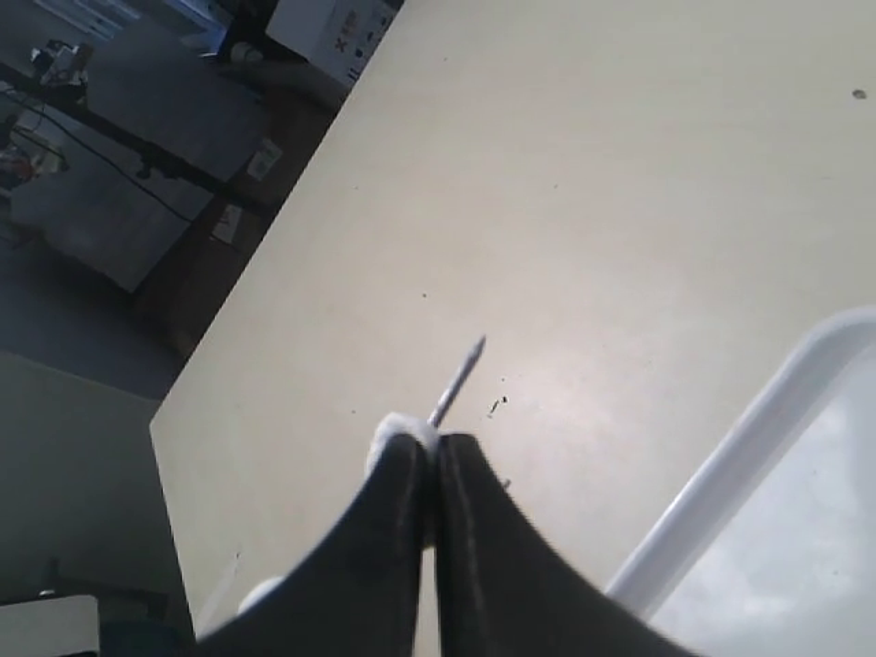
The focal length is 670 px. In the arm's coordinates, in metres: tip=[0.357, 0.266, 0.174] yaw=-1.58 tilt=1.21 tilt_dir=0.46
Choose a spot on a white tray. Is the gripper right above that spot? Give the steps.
White tray: pixel (756, 567)
Spot straight below the gripper: (866, 628)
Gap right in the picture ≈ -0.032 m
Gap up in the picture ≈ 0.026 m
Picture right, in the arm's axes = (cos(yaw), sin(yaw)) = (cos(-1.58), sin(-1.58)) = (-0.009, -1.000)
Picture up, in the arm's axes = (-sin(yaw), cos(yaw)) = (1.000, -0.009)
Move = gap right × picture right + gap up × picture up = -0.032 × (-0.009, -1.000) + 0.026 × (1.000, -0.009) = (0.026, 0.032) m
Target = tip + move = (0.357, 0.266) + (0.026, 0.032) = (0.383, 0.298) m
Distance to move = √(0.026² + 0.032²) = 0.041 m
Lined up (within 0.02 m)? 0.041 ≥ 0.02, so no
